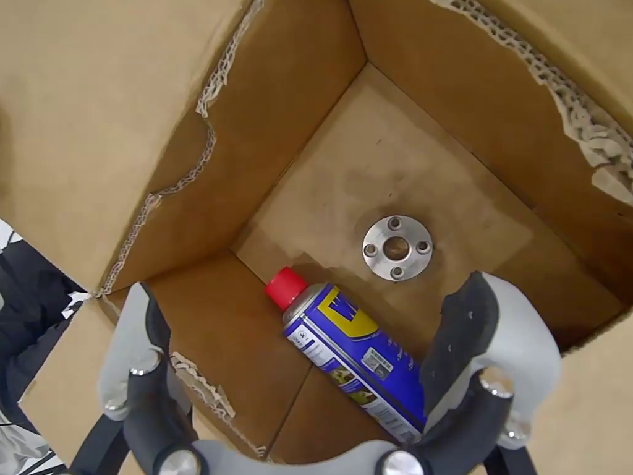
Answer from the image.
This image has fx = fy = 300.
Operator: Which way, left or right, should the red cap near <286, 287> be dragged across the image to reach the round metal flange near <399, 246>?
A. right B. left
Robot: A
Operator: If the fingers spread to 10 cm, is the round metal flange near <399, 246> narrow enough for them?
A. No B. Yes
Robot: B
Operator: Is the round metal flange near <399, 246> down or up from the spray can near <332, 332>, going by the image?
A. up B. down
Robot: A
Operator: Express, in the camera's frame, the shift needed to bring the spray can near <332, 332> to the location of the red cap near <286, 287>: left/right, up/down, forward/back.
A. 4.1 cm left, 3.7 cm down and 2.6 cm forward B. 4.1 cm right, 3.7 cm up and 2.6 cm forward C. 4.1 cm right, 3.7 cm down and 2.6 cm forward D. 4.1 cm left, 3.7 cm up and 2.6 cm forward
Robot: D
